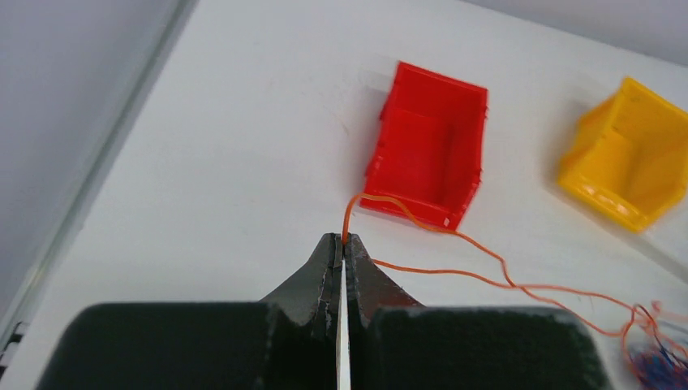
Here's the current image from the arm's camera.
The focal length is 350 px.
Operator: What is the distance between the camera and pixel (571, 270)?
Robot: About 443 millimetres.
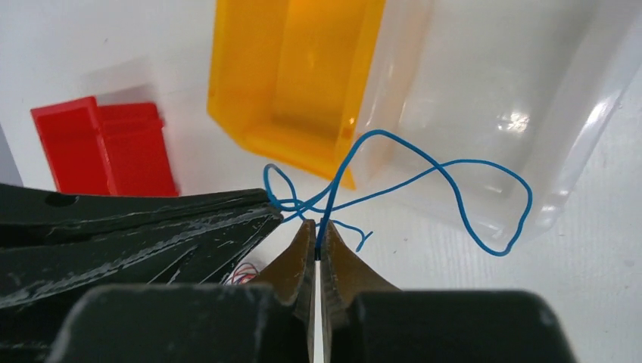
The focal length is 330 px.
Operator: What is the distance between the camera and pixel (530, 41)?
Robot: About 221 millimetres.
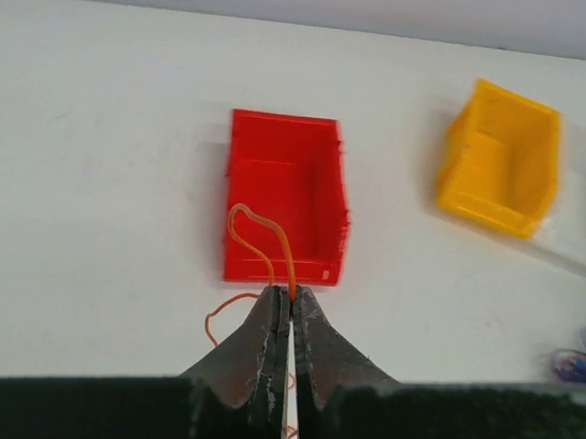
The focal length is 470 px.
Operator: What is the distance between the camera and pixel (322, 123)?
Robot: About 517 millimetres.
